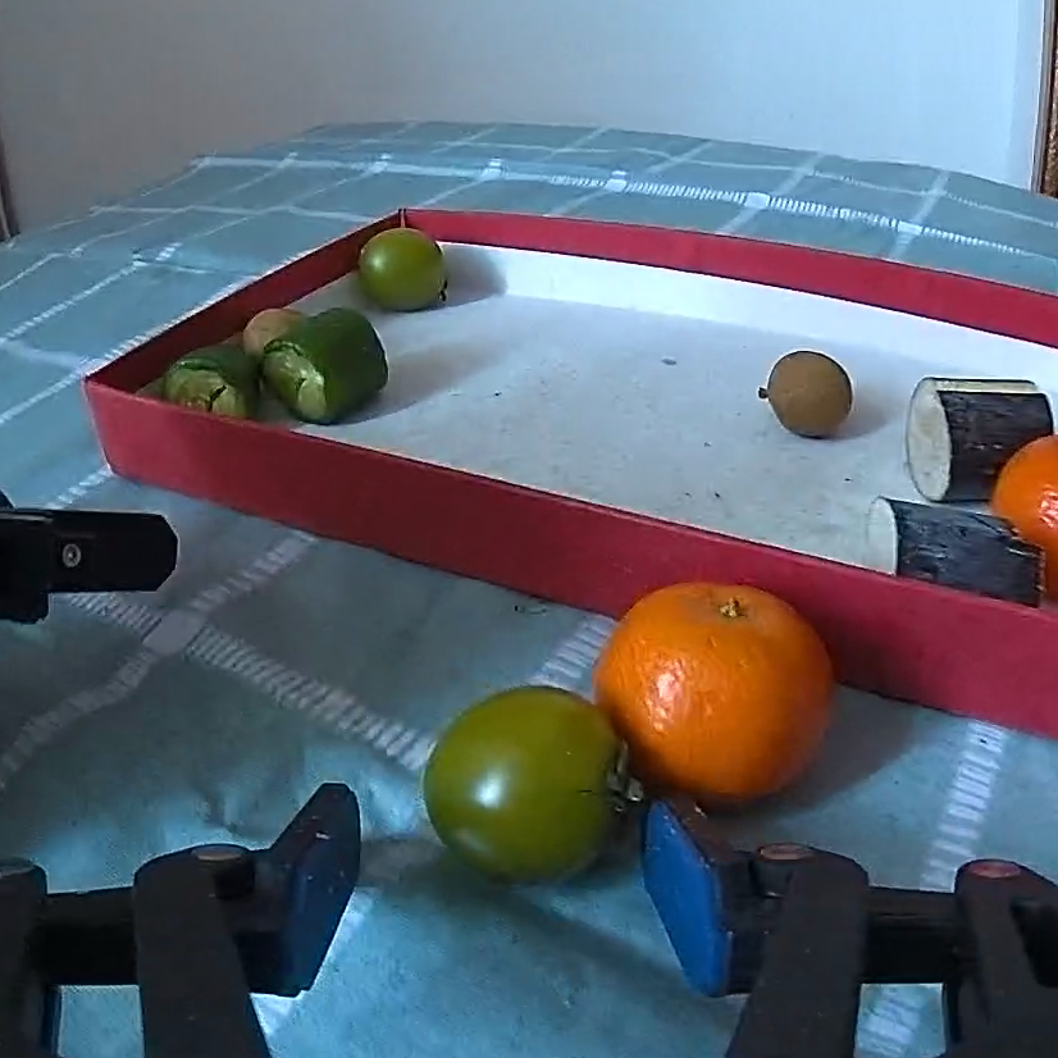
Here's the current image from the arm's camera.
- To reach the green tomato @ column 527, row 779 starting at the small brown round fruit @ column 805, row 392, which would be the wrong way to move in the image, left or right?
a. right
b. left
- a
- Spin the picture half a turn in its own plane. Which side of the small brown round fruit @ column 805, row 392 is the green tomato @ column 527, row 779 on then, right or left?
a. left
b. right
- b
- In a re-render with exponential distance fog, which would show stronger contrast, the small brown round fruit @ column 805, row 392 or the green tomato @ column 527, row 779?
a. the small brown round fruit
b. the green tomato
- b
- Applying a synthetic depth-of-field filter focused right near the lens, which would lose less detail, the green tomato @ column 527, row 779 or the small brown round fruit @ column 805, row 392?
a. the small brown round fruit
b. the green tomato
- b
